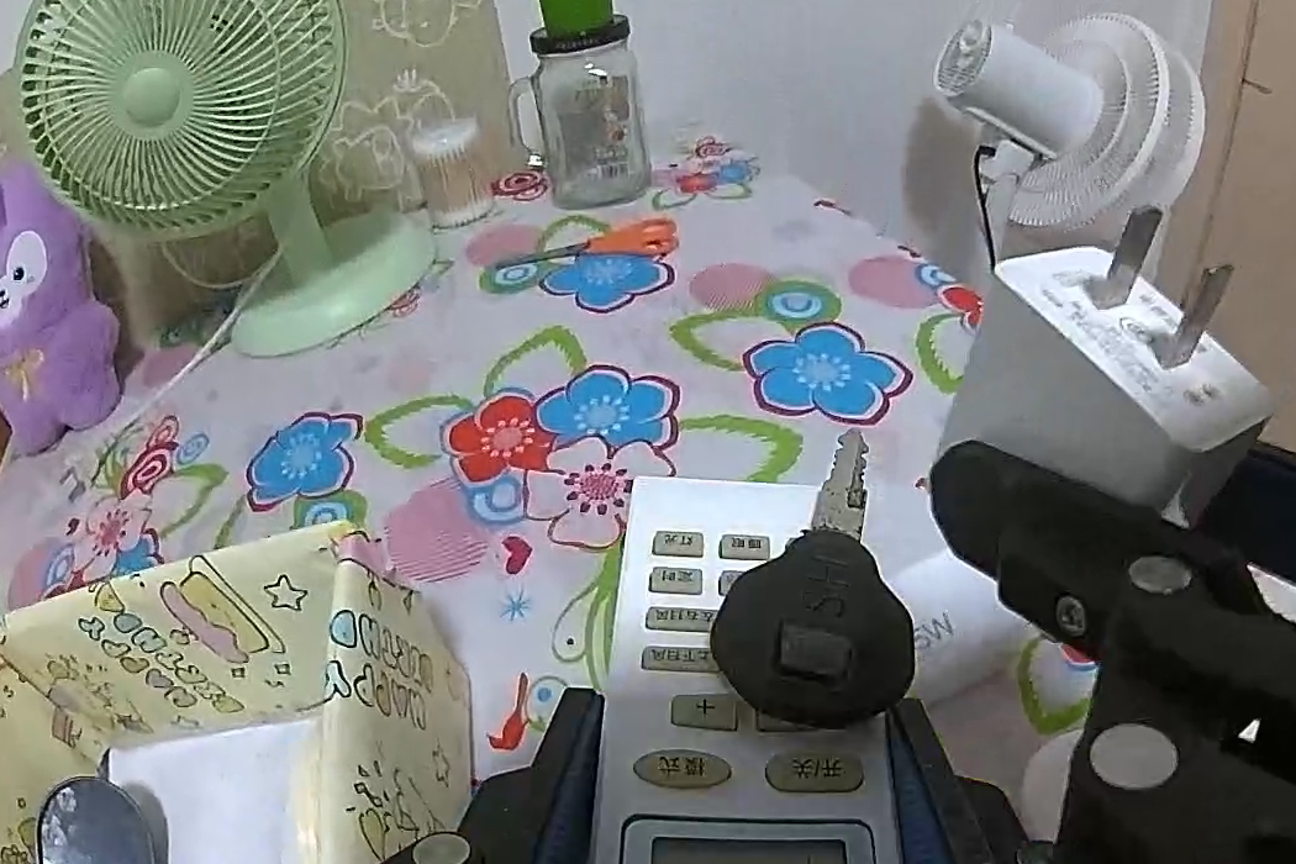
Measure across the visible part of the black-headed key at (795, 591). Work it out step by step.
Actual size ≈ 2.5 cm
Endpoints: (718, 612), (877, 570)
Apparent size = √((877 - 718)² + (612 - 570)²) = 164 px
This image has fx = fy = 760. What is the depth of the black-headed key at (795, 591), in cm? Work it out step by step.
Depth = focal length · actual size / apparent size = 760 · 2.5 / 164 = 11.6 cm
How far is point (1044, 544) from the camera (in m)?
0.087
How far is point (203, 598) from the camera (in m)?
0.198
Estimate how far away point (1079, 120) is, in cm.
62.7
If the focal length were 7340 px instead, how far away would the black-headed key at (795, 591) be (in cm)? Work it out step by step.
Depth = focal length · actual size / apparent size = 7340 · 2.5 / 164 = 111.9 cm
